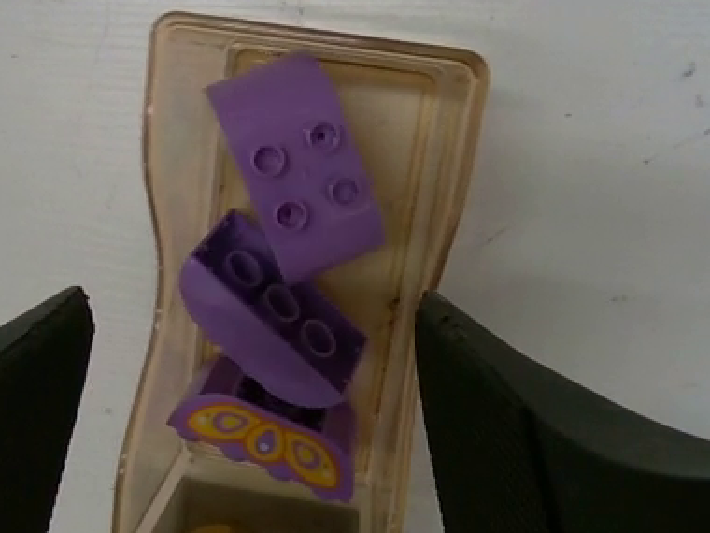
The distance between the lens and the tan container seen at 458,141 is 9.0 inches.
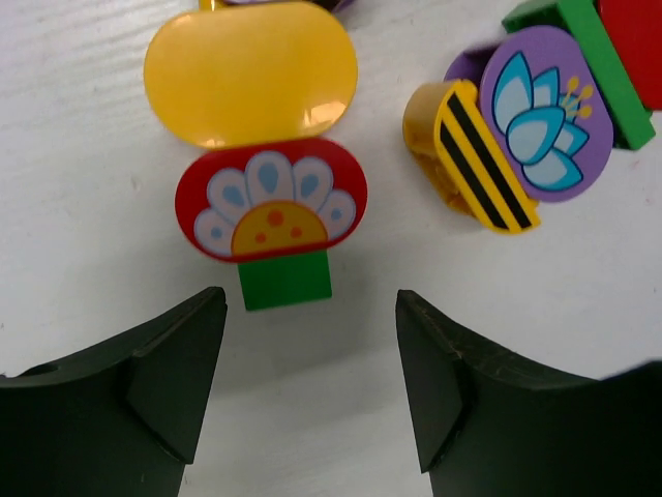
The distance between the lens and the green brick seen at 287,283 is 5.7 inches.
